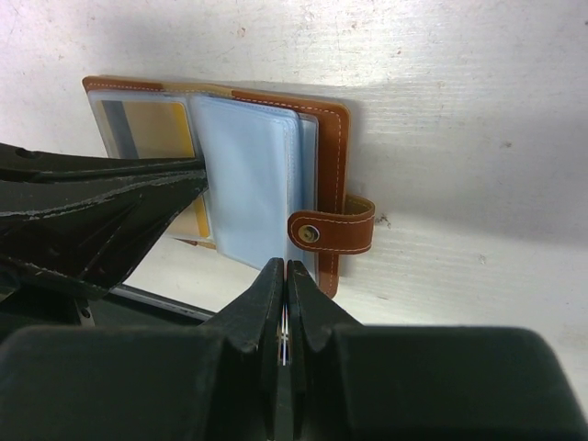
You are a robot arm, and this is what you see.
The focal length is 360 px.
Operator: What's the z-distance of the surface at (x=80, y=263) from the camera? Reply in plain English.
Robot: The surface at (x=80, y=263) appears at a camera distance of 6.7 in.
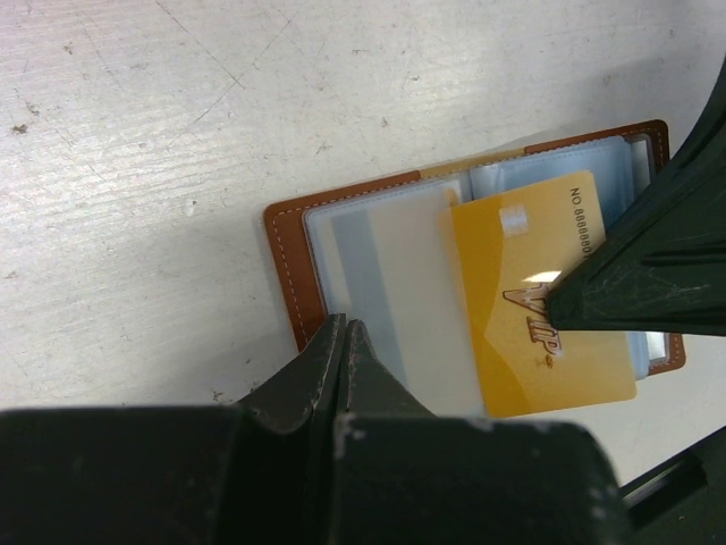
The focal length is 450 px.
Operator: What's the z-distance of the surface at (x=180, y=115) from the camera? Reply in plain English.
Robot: The surface at (x=180, y=115) appears at a camera distance of 5.3 in.
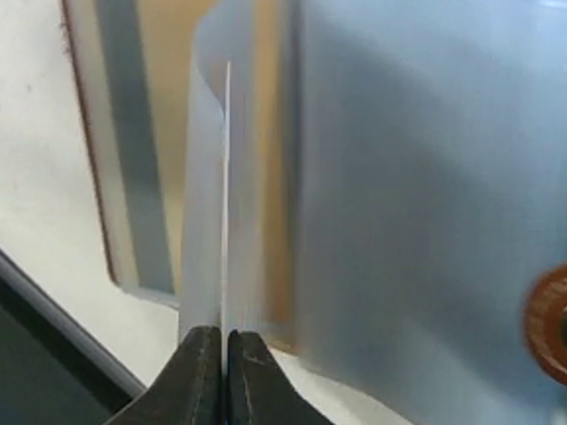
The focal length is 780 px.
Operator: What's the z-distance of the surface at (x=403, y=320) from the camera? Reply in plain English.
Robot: The surface at (x=403, y=320) appears at a camera distance of 6.6 in.
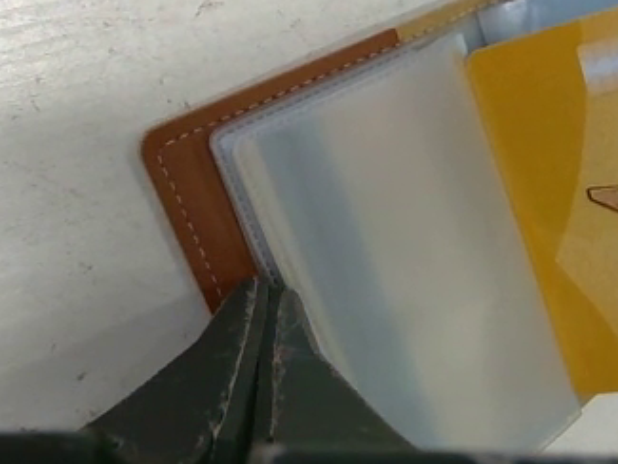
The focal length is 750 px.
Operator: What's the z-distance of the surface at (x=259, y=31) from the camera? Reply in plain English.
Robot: The surface at (x=259, y=31) appears at a camera distance of 5.8 in.
